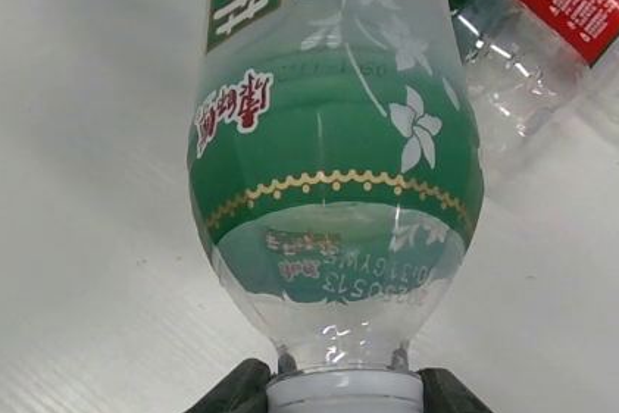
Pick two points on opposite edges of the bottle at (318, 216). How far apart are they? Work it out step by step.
Real span ≈ 5.5 cm
Edges: (196, 216), (478, 216)
Apparent span = 478 - 196 = 282 px
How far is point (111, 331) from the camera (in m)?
0.308
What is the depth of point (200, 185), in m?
0.123
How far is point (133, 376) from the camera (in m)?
0.304
